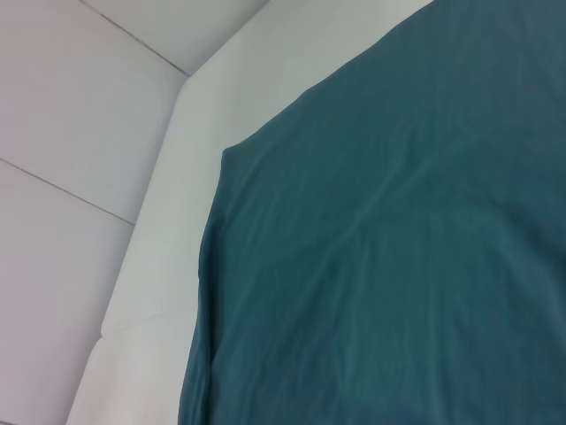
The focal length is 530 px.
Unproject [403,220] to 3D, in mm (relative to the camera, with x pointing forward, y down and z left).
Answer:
(454, 5, -97)

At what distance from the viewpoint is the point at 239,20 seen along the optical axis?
1.056 metres

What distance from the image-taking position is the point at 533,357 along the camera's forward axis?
1.035 feet

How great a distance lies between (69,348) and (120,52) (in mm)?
595

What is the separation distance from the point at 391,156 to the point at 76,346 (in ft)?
2.101

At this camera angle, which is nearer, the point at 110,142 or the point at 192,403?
the point at 192,403

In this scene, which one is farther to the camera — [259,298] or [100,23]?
[100,23]

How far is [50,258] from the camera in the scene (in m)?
0.897

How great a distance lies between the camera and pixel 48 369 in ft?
2.777

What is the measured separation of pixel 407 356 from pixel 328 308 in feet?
0.340

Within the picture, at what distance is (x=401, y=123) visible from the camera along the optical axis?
519 millimetres

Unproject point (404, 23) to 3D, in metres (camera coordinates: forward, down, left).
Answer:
(0.604, -0.213, -0.130)

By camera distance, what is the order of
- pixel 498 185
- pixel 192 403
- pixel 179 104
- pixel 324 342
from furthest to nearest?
1. pixel 179 104
2. pixel 192 403
3. pixel 324 342
4. pixel 498 185

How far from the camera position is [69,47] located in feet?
3.383

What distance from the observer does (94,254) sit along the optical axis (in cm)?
94.6

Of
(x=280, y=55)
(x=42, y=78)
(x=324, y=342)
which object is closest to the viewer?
(x=324, y=342)

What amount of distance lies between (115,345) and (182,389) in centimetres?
27.6

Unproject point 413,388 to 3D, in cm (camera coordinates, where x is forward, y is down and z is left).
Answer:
(36.9, 11.9, -8.5)

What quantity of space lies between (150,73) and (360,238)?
2.668 feet

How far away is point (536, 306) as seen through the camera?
328 millimetres

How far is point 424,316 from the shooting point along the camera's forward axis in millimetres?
390

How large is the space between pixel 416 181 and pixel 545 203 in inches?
4.82

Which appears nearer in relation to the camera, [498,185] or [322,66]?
[498,185]
